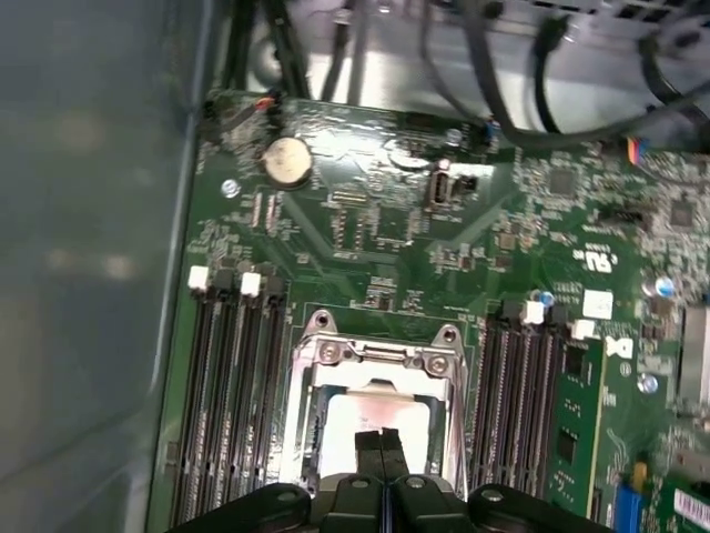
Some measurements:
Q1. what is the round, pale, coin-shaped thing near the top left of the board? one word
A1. battery

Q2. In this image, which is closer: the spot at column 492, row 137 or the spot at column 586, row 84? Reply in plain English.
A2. I'd say the spot at column 492, row 137.

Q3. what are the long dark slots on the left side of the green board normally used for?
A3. they hold memory modules so the computer can use them as ram.

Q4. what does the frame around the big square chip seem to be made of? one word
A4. metal

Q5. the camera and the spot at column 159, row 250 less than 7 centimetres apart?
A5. No

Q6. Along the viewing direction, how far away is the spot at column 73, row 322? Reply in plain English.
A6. Looks like 11.9 centimetres.

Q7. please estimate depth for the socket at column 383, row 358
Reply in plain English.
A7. Around 18.7 centimetres.

